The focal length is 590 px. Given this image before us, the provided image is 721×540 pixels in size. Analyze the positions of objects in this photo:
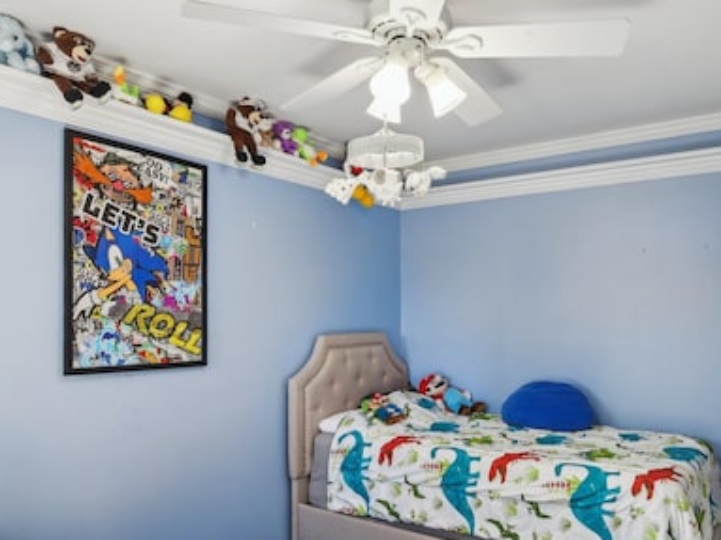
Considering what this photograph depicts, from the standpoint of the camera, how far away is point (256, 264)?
10.6 feet

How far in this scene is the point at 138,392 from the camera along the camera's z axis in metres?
2.70

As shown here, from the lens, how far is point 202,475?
9.59 ft

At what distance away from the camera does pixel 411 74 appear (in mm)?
2330

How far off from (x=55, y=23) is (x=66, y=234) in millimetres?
771

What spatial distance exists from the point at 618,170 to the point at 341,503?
7.80 feet

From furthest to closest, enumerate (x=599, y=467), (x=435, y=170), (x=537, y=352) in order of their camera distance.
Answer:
(x=537, y=352), (x=435, y=170), (x=599, y=467)

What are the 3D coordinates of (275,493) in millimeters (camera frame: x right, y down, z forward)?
(-451, 1237, 3259)

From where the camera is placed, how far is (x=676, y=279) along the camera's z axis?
3038 mm

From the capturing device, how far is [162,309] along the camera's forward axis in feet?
9.11

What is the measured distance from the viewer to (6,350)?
2.32 metres

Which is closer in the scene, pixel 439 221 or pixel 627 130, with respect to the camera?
pixel 627 130

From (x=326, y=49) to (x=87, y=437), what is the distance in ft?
6.05

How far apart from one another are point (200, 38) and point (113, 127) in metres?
0.57

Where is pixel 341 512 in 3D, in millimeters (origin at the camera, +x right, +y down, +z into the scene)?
(-88, 1286, 3084)

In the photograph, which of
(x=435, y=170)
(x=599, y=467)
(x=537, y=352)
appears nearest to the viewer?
(x=599, y=467)

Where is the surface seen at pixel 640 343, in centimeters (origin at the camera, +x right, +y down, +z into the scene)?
(158, 41, 313)

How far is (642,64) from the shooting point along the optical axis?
238cm

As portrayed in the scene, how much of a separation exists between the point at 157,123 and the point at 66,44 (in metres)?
0.49

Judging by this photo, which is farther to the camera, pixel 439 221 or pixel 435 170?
pixel 439 221

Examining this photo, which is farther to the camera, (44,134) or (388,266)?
(388,266)

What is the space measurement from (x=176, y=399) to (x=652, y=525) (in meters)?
2.13

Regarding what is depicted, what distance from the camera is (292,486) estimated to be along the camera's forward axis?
10.8 feet
